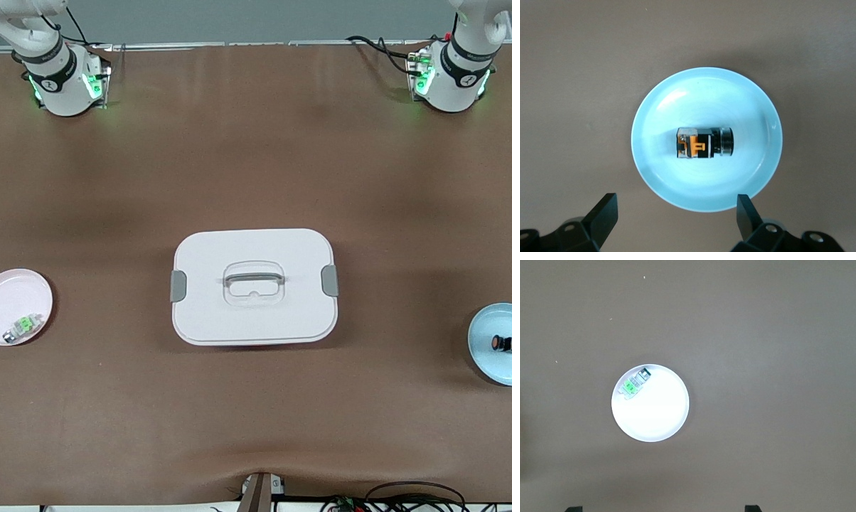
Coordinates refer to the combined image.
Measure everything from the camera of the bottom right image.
**400 millimetres: is the pink plate at <659, 416> wider than that? Return a boolean.**
False

**How far away from the viewer does the pink plate at <659, 416> sit?**
About 664 millimetres from the camera.

